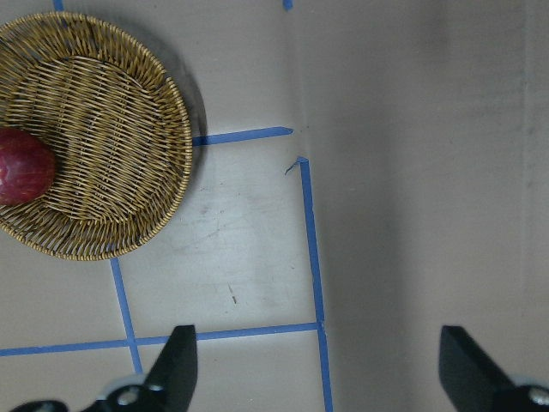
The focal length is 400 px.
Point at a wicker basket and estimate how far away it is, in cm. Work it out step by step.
Position in the image: (84, 87)
Endpoints: (96, 19), (96, 259)
Size in the image = 259 - 19 = 240 px
Physical size ≈ 24.1 cm
Distance = focal length · physical size / size in the image = 400 · 24.1 / 240 = 40.2 cm
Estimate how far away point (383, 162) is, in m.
0.435
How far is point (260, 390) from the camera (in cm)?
51.0
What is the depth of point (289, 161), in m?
0.438
